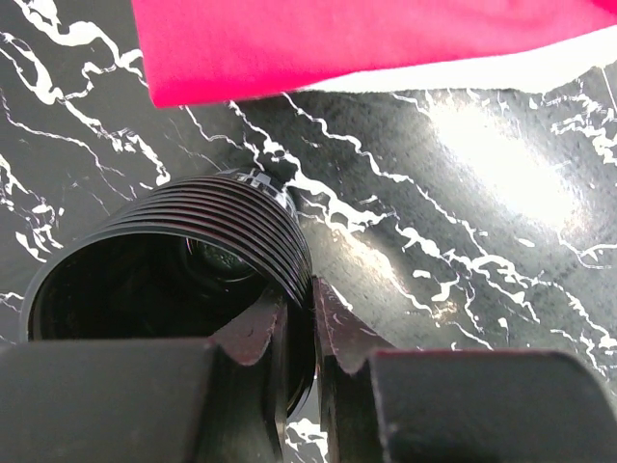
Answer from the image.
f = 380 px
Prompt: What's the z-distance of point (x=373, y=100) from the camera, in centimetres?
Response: about 22.8 cm

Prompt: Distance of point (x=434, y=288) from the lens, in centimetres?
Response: about 26.0 cm

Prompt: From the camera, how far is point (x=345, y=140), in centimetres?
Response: about 23.7 cm

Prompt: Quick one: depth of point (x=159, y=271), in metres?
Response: about 0.187 m

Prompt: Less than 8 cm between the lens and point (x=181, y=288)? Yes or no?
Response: no

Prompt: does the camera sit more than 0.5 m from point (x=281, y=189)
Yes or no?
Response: no

